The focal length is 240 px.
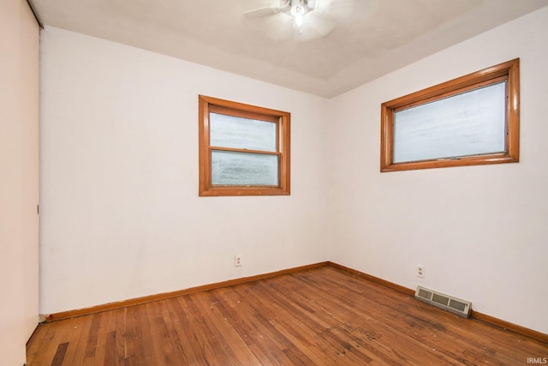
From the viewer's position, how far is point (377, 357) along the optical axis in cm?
162

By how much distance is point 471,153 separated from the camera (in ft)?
7.54

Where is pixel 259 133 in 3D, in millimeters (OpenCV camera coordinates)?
(-195, -687, 3277)

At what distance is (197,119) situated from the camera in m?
2.73

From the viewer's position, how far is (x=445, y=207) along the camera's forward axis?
2.39 m

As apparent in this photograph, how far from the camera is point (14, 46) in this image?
1517 mm

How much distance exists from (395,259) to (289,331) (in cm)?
162

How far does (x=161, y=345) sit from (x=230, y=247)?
126cm

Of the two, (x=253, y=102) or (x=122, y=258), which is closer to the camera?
(x=122, y=258)

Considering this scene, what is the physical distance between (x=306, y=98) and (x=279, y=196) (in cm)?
156

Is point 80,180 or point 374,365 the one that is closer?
point 374,365

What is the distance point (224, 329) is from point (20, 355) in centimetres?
128

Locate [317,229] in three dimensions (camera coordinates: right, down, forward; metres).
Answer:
(0.67, 0.71, 3.66)

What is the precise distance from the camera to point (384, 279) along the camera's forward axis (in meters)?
2.94

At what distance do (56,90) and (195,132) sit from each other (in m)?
1.23

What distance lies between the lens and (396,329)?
6.43 ft

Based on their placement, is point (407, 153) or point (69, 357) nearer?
point (69, 357)

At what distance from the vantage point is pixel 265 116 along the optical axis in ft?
10.8

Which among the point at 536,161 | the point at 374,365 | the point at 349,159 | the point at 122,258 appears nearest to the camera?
the point at 374,365

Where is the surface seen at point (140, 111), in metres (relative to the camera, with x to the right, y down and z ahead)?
(-1.37, -0.74, 2.43)

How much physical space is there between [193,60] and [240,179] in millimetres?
1478

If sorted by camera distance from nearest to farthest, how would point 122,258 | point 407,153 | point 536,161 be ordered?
point 536,161
point 122,258
point 407,153

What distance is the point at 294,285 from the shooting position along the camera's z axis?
114 inches
